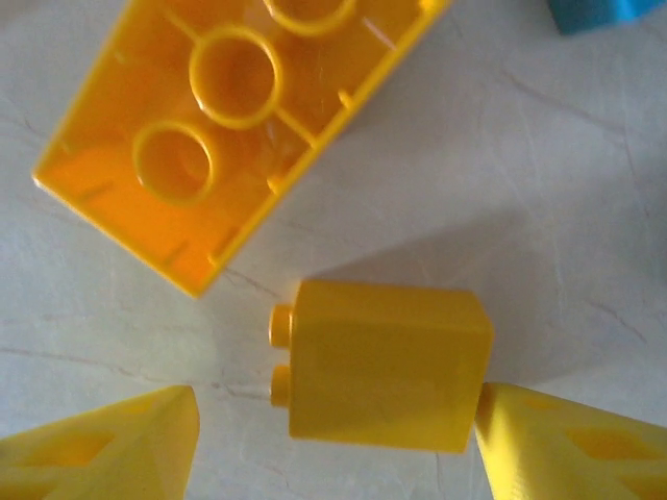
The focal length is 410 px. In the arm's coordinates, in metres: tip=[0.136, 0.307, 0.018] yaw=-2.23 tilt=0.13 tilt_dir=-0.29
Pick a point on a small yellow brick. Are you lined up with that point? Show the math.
Small yellow brick: at (380, 365)
Where the gripper would land: (335, 405)
Gap right in the image ≈ 0.010 m
Gap up in the image ≈ 0.017 m
Image right, in the arm's axes = (cos(yaw), sin(yaw)) = (cos(-2.23), sin(-2.23)) = (-0.612, -0.790)
Image up, in the arm's axes = (-sin(yaw), cos(yaw)) = (0.790, -0.612)
Move = gap right * image right + gap up * image up = 0.010 * (-0.612, -0.790) + 0.017 * (0.790, -0.612) = (0.007, -0.018) m
Goal = tip + move = (0.136, 0.307) + (0.007, -0.018) = (0.143, 0.289) m
Length of the move = sqrt(0.007^2 + (-0.018)^2) = 0.019 m
Lined up (within 0.02 m)? 0.019 < 0.02, so yes
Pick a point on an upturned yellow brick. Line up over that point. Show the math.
Upturned yellow brick: at (230, 116)
Where the gripper would land: (335, 405)
Gap right in the image ≈ -0.013 m
Gap up in the image ≈ 0.063 m
Image right, in the arm's axes = (cos(yaw), sin(yaw)) = (cos(-2.23), sin(-2.23)) = (-0.612, -0.790)
Image up, in the arm's axes = (-sin(yaw), cos(yaw)) = (0.790, -0.612)
Move = gap right * image right + gap up * image up = -0.013 * (-0.612, -0.790) + 0.063 * (0.790, -0.612) = (0.058, -0.028) m
Goal = tip + move = (0.136, 0.307) + (0.058, -0.028) = (0.194, 0.279) m
Length of the move = sqrt(0.058^2 + (-0.028)^2) = 0.064 m
Lined up before moving (within 0.02 m)? 0.064 >= 0.02, so no
